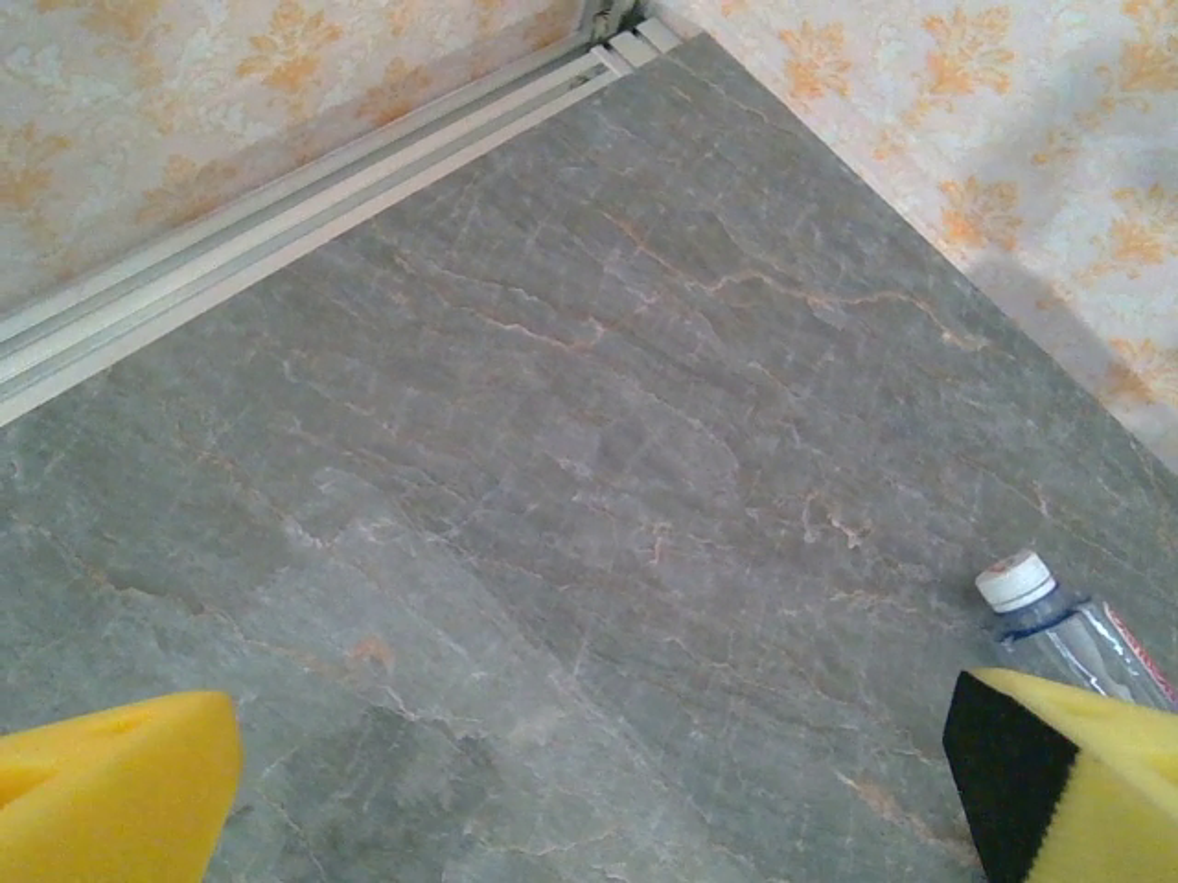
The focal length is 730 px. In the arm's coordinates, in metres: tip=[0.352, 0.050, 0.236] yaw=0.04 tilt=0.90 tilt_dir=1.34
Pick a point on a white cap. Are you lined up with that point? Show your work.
White cap: pixel (1013, 584)
Spot straight below the gripper: (423, 739)
Error right in the image ~ 0.274 m
Error up in the image ~ 0.068 m
Image right, in the arm's axes = (cos(yaw), sin(yaw)) = (cos(0.04), sin(0.04)) = (0.999, 0.040)
Image up, in the arm's axes = (-sin(yaw), cos(yaw)) = (-0.040, 0.999)
Move = error right * image right + error up * image up = 0.274 * (0.999, 0.040) + 0.068 * (-0.040, 0.999) = (0.271, 0.079) m
Target = tip + move = (0.352, 0.050) + (0.271, 0.079) = (0.623, 0.129) m
Length of the move = sqrt(0.271**2 + 0.079**2) = 0.282 m
Lined up (within 0.02 m)? 0.282 >= 0.02, so no
